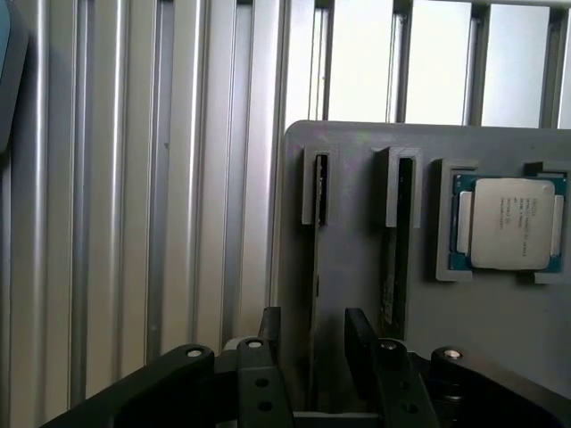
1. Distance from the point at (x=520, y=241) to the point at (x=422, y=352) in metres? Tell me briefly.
The distance separating the point at (x=422, y=352) and the point at (x=520, y=241) is roughly 0.072 metres.
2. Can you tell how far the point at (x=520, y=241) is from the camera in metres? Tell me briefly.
The z-distance from the camera to the point at (x=520, y=241) is 0.161 metres.
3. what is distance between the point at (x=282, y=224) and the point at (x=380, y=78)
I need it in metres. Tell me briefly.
The estimated distance from the point at (x=380, y=78) to the point at (x=282, y=224) is 0.091 metres.
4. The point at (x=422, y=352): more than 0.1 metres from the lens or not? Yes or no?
yes
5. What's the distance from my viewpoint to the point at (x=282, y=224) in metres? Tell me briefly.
Along the camera's viewing axis, the point at (x=282, y=224) is 0.180 metres out.
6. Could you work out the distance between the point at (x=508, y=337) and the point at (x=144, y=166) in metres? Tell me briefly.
Measured point to point, the point at (x=508, y=337) and the point at (x=144, y=166) are 0.207 metres apart.
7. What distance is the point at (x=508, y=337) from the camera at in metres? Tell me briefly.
Relative to the camera, the point at (x=508, y=337) sits at a depth of 0.177 metres.
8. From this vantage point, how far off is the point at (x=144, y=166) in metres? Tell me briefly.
The point at (x=144, y=166) lies at roughly 0.183 metres from the camera.
